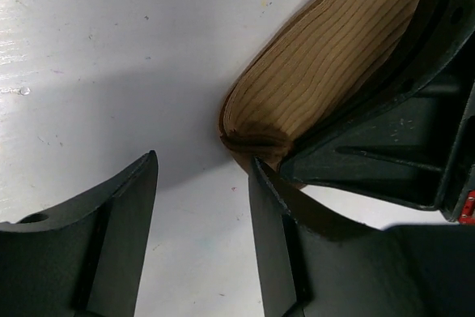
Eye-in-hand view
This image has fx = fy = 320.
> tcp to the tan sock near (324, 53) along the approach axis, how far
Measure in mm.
66
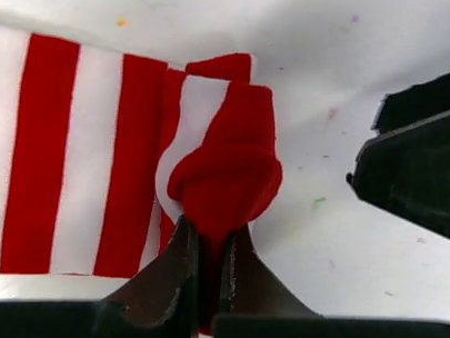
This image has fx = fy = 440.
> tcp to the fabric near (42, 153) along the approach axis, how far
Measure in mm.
18
